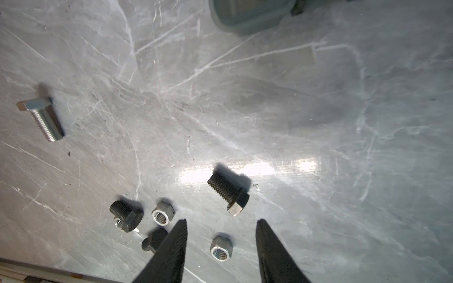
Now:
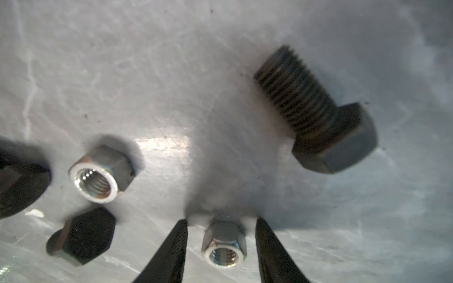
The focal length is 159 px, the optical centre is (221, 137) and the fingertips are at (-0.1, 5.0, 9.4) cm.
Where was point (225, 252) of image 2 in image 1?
[220, 251]
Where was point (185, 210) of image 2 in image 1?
[197, 229]
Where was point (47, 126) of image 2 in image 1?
[143, 194]
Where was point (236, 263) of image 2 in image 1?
[227, 259]
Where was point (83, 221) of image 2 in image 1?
[157, 234]
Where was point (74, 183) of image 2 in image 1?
[153, 218]
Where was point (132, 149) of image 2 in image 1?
[173, 202]
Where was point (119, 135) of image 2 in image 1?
[168, 197]
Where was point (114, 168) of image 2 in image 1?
[167, 211]
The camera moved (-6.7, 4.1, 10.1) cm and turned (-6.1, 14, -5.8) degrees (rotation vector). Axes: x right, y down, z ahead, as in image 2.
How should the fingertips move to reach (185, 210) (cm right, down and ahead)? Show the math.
In image 1: (197, 229)
Lens distortion: small
Corrected for the turn = (197, 229) rotated by (6.1, -14, 5.8) degrees = (149, 209)
Shift in x = 149 - 185 = -36 px
Pixels from centre = 149 - 221 = -72 px
Depth = (focal length * move right - pixels from centre * move ahead) / shift = (159 * (-6.7) - (-72) * 10.1) / (-36) = (-1065.3 - (-727.2)) / (-36) = -338.1 / (-36) = 9.4 cm
Right of the camera ~ -2.2 cm
Down from the camera ~ 4.0 cm
Offset = (right, down, depth) - fingertips = (-2.2, 4.0, 9.4) - (-0.1, 5.0, 9.4) = (-2.1, -1.0, 0.0) cm
If I closed now, would that point be between the fingertips? maybe
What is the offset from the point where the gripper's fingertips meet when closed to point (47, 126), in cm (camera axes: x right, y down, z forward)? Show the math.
In image 1: (143, 194)
Lens distortion: small, but non-square pixels can throw off triangulation
Depth ~ 7.9 cm
Right of the camera = (x - centre x) * depth / focal length = (47 - 221) * 7.9 / 159 = -8.6 cm
Down from the camera = (y - centre y) * depth / focal length = (126 - 137) * 7.9 / 159 = -0.5 cm
Offset = (right, down, depth) - fingertips = (-8.6, -0.5, 7.9) - (-0.1, 5.0, 9.4) = (-8.5, -5.5, -1.5) cm
If I closed now, would that point be between the fingertips? no
